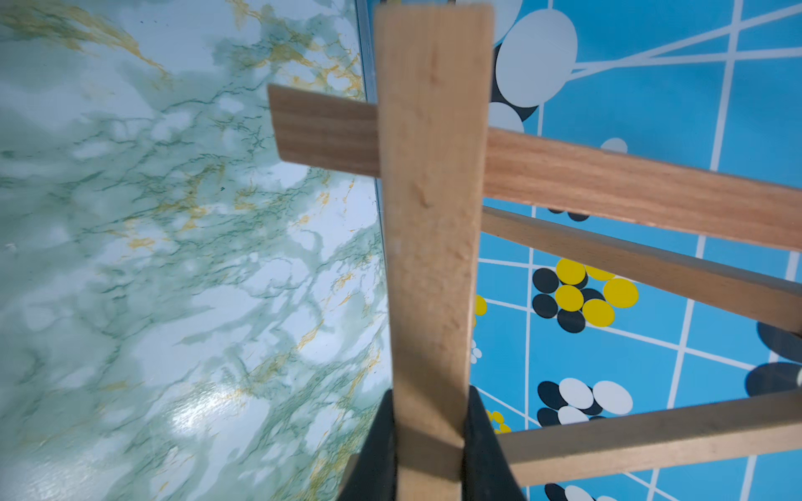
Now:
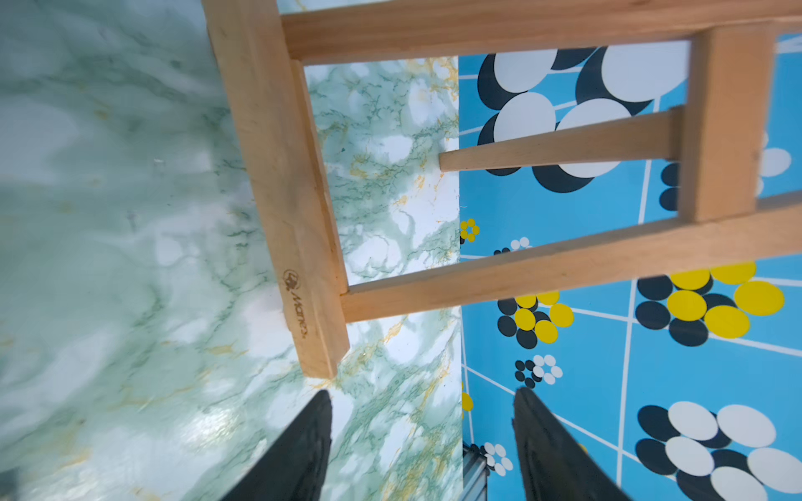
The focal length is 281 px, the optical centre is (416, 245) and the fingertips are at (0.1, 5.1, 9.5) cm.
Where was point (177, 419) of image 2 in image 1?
[79, 447]
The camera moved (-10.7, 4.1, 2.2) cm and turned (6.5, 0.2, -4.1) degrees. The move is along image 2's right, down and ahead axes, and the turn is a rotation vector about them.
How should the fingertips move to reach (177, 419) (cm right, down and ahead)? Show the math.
In image 1: (79, 447)
Lens distortion: small
Corrected for the turn = (79, 447) rotated by (-6.5, -0.2, 4.1) degrees = (30, 473)
Disparity in x = 30 − 177 = -147 px
Pixels from centre = 30 − 416 = -386 px
Depth = (focal length × move right − pixels from centre × move ahead) ÷ disparity = (281 × (-10.7) − (-386) × 2.2) ÷ (-147) = (-3006.7 − (-849.2)) ÷ (-147) = -2157.5 ÷ (-147) = 14.7 cm
Right of the camera ≈ -12.6 cm
Down from the camera ≈ 8.6 cm
Offset = (right, down, depth) − fingertips = (-12.6, 8.6, 14.7) − (0.1, 5.1, 9.5) = (-12.7, 3.5, 5.2) cm
Would the fingertips close on that exact spot? no
